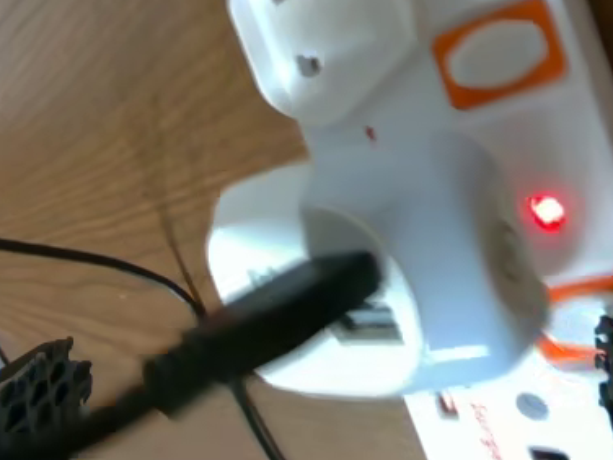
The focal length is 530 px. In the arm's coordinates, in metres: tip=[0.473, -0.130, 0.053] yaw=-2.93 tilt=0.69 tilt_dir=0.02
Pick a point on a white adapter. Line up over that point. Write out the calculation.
White adapter: at (406, 276)
Spot straight below the gripper: (334, 356)
Gap right in the picture ≈ 0.015 m
Gap up in the picture ≈ 0.021 m
Picture right, in the arm's axes = (cos(yaw), sin(yaw)) = (cos(-2.93), sin(-2.93)) = (-0.978, -0.210)
Picture up, in the arm's axes = (-sin(yaw), cos(yaw)) = (0.210, -0.978)
Move = gap right · picture right + gap up · picture up = 0.015 · (-0.978, -0.210) + 0.021 · (0.210, -0.978) = (-0.010, -0.024) m
Goal = tip + move = (0.473, -0.130) + (-0.010, -0.024) = (0.463, -0.154) m
Distance to move = √((-0.010)² + (-0.024)²) = 0.026 m
Lined up before the move (within 0.02 m)? 0.026 ≥ 0.02, so no
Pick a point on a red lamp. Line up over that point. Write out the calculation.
Red lamp: at (545, 211)
Spot straight below the gripper: (334, 356)
Gap right in the picture ≈ 0.025 m
Gap up in the picture ≈ 0.024 m
Picture right, in the arm's axes = (cos(yaw), sin(yaw)) = (cos(-2.93), sin(-2.93)) = (-0.978, -0.210)
Picture up, in the arm's axes = (-sin(yaw), cos(yaw)) = (0.210, -0.978)
Move = gap right · picture right + gap up · picture up = 0.025 · (-0.978, -0.210) + 0.024 · (0.210, -0.978) = (-0.019, -0.029) m
Goal = tip + move = (0.473, -0.130) + (-0.019, -0.029) = (0.454, -0.159) m
Distance to move = √((-0.019)² + (-0.029)²) = 0.035 m
Lined up before the move (within 0.02 m)? 0.035 ≥ 0.02, so no
